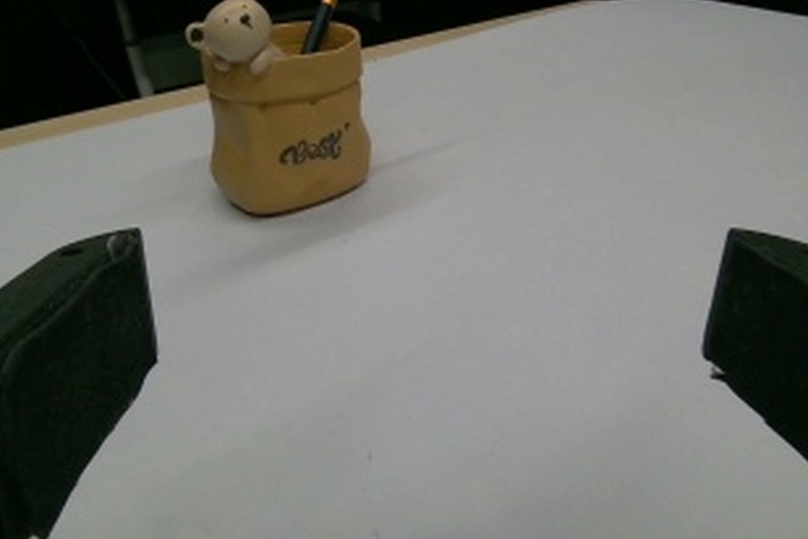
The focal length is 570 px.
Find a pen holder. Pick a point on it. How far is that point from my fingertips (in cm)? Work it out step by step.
Where the fingertips would meet: at (440, 258), depth ≈ 11.2 cm
Pen holder: at (291, 137), depth ≈ 26.8 cm
Ahead = object depth - fingertip depth = 26.8 - 11.2 = 15.6 cm
Right of the fingertips ≈ -5.6 cm
Down from the fingertips ≈ -5.4 cm
Straight-line distance = sqrt(ahead^2 + right^2 + down^2) = sqrt(15.6^2 + (-5.6)^2 + (-5.4)^2) = 17.4 cm
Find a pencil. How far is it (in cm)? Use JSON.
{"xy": [322, 19], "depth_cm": 29.4}
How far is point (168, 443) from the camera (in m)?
0.180
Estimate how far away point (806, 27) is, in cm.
52.3
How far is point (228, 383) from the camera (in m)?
0.200
